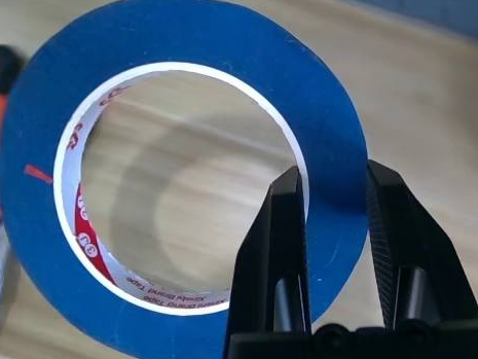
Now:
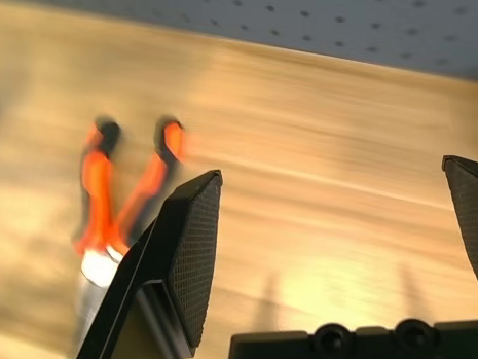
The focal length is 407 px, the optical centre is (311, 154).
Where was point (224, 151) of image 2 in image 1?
[153, 101]
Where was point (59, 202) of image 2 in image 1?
out of view
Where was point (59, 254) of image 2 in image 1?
out of view
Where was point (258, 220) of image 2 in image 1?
[188, 194]
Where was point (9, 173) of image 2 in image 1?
out of view
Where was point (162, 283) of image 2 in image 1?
on the gripper
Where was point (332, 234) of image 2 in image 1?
hidden
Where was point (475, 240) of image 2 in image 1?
on the gripper
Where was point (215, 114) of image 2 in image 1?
hidden
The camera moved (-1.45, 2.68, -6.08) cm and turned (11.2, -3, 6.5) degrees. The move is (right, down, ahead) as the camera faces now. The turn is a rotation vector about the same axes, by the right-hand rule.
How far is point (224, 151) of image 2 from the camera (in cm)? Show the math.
Same point in image 1: (153, 101)
Lens distortion: small
Without the rotation = (153, 101) rotated by (-11.2, 3, -6.5) degrees = (177, 198)
Disparity in x = 177 - 224 = -47 px
Pixels from centre = 177 - 311 = -134 px
Depth = (focal length * move right - pixels from centre * move ahead) / disparity = (407 * (-1.45) - (-134) * (-6.08)) / (-47) = (-590.15 - 814.72) / (-47) = -1404.87 / (-47) = 29.9 cm
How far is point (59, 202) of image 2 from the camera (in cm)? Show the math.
Same point in image 1: out of view, so can't triangulate
Estimated depth ≈ 29.1 cm
